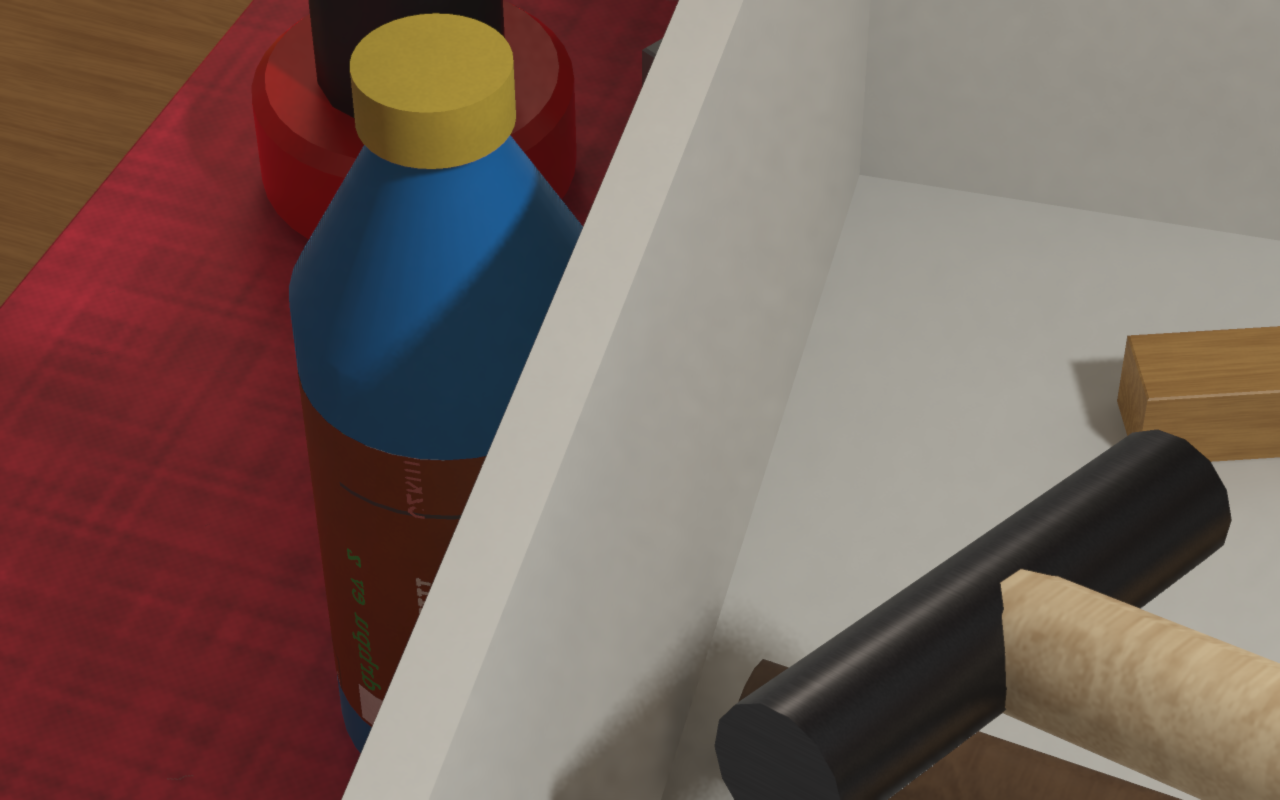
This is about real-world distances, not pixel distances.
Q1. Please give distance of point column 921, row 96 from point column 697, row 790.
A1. 22.0 centimeters.

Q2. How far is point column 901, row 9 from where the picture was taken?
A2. 71.6 centimeters.

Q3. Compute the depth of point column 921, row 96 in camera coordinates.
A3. 73.3 centimeters.

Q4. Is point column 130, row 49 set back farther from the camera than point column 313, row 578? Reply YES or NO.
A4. YES.

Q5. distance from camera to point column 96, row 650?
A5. 63.8 centimeters.

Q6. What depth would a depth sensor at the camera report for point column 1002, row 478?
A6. 67.2 centimeters.

